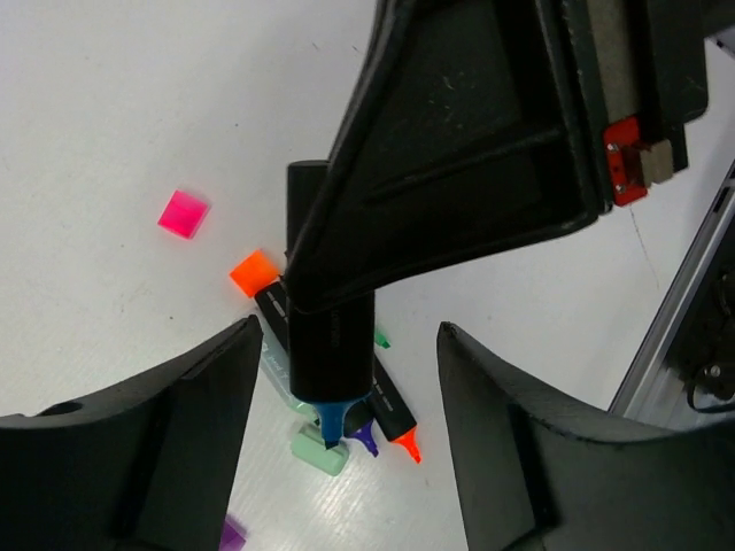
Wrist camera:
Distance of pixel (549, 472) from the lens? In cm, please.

6.3 cm.

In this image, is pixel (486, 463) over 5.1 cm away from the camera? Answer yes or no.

Yes.

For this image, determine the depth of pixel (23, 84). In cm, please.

35.2 cm.

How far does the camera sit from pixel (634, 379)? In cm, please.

40.9 cm.

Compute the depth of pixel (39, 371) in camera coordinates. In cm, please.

32.6 cm.

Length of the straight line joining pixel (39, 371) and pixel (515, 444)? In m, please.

0.366 m.

